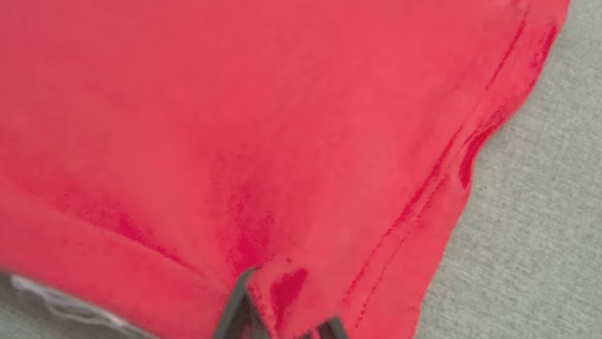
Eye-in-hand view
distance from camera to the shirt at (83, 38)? Roughly 194 mm
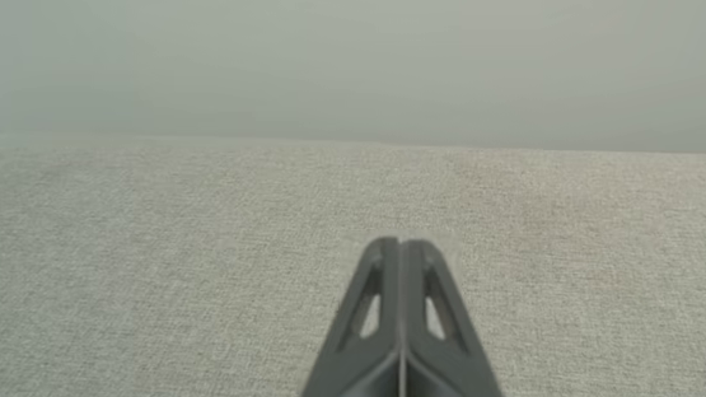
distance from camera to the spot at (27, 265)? Roughly 336 mm
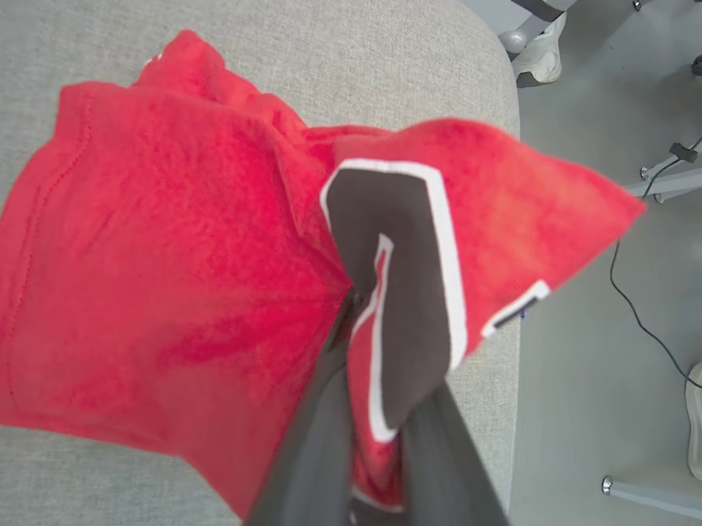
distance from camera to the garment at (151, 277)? Roughly 144 mm
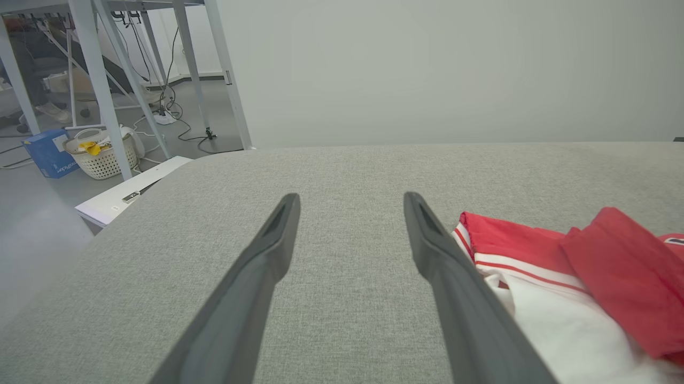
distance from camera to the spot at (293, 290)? Roughly 209 mm
